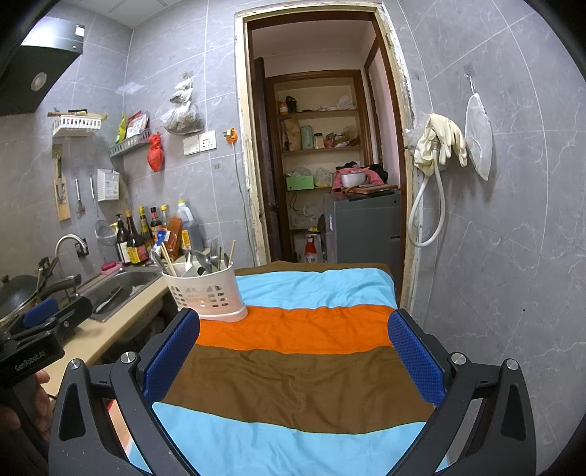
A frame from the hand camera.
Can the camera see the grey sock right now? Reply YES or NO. NO
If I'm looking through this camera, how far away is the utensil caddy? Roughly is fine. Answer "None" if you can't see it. around 18 in
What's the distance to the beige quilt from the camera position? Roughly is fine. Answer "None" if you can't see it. None
